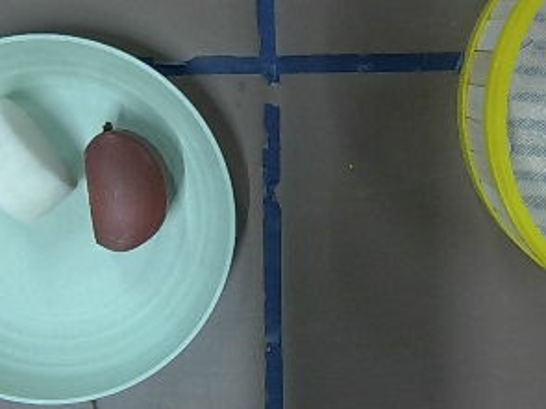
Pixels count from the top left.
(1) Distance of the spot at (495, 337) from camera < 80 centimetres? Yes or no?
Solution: Yes
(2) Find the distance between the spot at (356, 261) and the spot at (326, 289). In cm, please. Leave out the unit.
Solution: 2.3
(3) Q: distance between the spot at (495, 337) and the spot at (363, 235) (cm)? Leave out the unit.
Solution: 9.8
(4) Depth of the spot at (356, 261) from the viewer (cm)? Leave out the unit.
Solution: 49.9
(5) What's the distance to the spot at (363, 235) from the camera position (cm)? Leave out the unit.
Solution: 49.6
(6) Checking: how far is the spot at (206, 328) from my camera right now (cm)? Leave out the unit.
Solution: 50.3
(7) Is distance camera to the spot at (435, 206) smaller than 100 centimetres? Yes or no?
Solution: Yes
